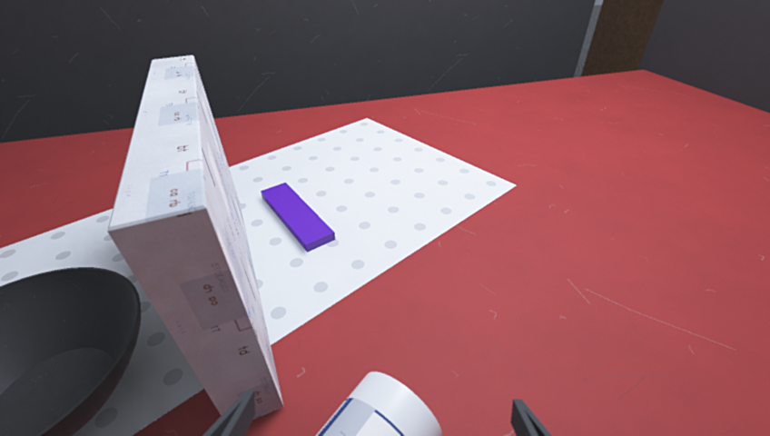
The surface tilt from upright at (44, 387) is 90°.
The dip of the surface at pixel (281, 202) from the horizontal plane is 0°.
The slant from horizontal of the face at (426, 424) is 48°.
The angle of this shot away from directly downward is 53°.
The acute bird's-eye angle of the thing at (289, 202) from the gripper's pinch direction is 53°.
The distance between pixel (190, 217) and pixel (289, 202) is 21.7 centimeters.
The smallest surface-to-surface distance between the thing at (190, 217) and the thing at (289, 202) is 2.0 centimeters.
